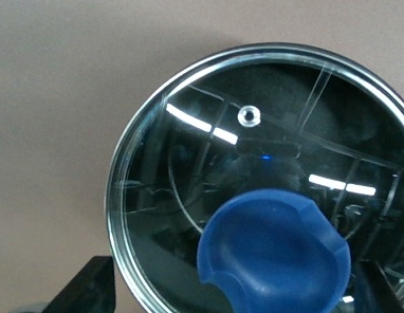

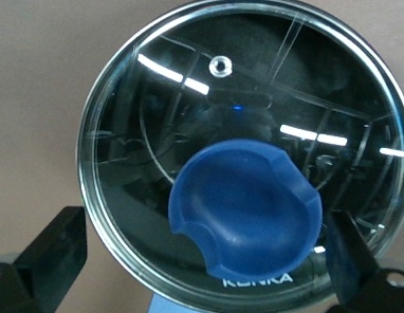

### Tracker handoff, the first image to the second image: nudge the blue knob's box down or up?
up

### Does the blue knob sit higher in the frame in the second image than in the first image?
yes

